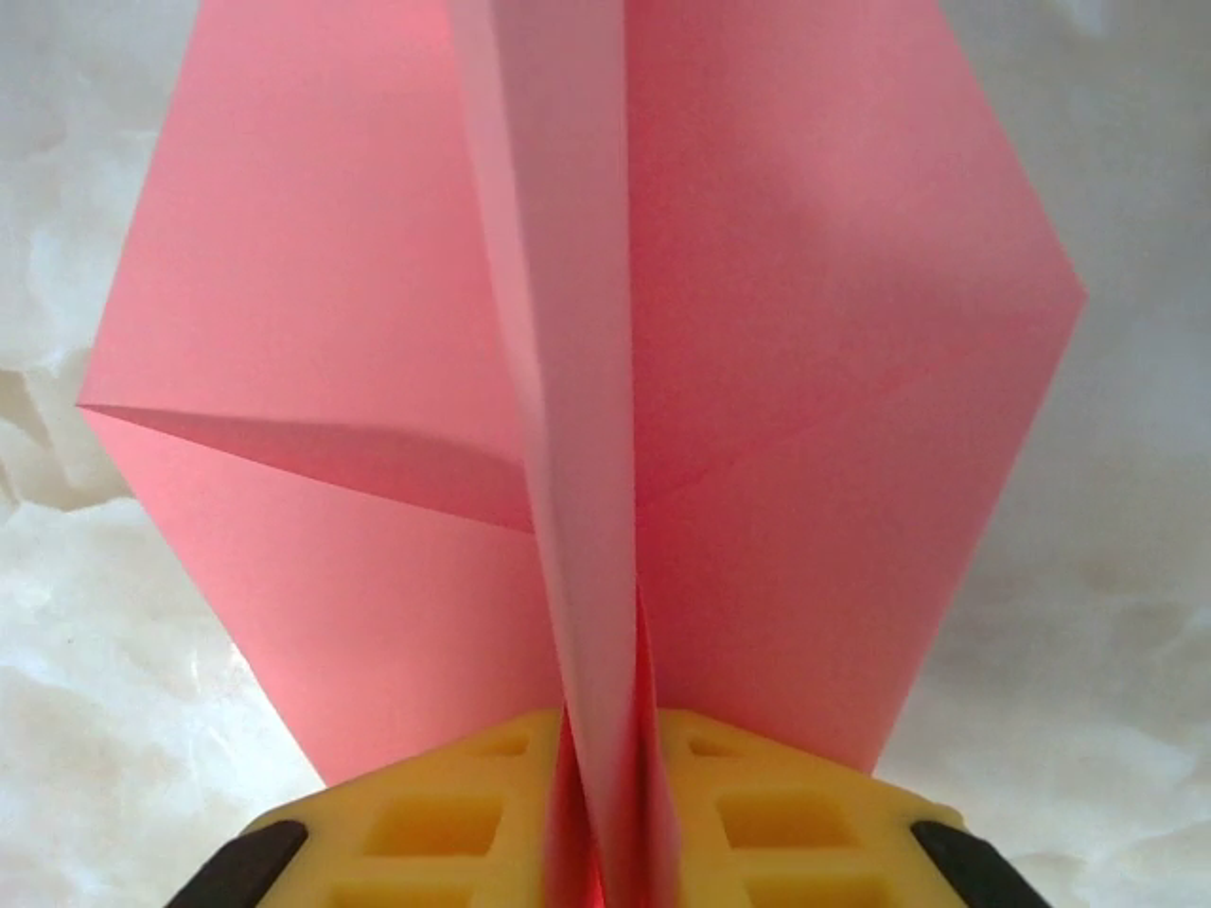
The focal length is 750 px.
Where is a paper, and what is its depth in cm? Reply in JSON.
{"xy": [443, 367], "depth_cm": 8.3}
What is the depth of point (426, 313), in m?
0.083
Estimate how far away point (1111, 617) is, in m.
0.103
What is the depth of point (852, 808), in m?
0.066
